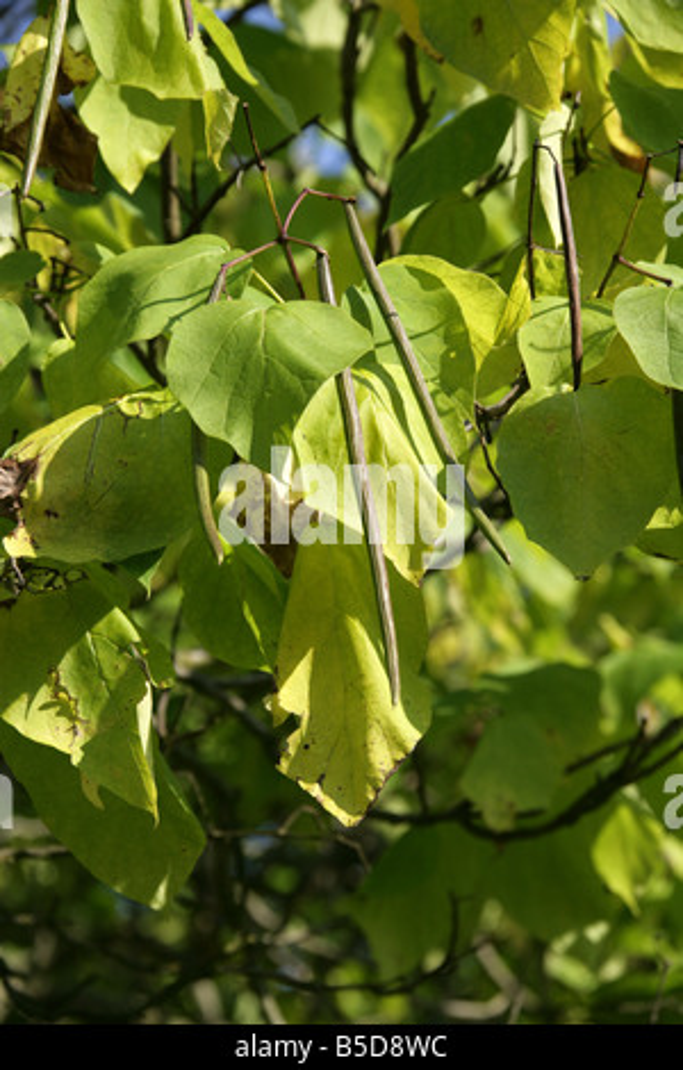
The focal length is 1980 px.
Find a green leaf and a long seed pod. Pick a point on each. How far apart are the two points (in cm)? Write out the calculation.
Green leaf: at (347, 679), depth ~ 131.1 cm
Long seed pod: at (367, 499), depth ~ 122.5 cm
Offset across the image ~ 11.8 cm
Depth offset = 131.1 - 122.5 = 8.6 cm
Distance = sqrt(offset across the image**2 + depth offset**2) = sqrt(11.8**2 + 8.6**2) = 14.6 cm
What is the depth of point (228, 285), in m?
1.318
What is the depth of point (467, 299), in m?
1.373
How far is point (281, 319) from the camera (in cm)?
124.6
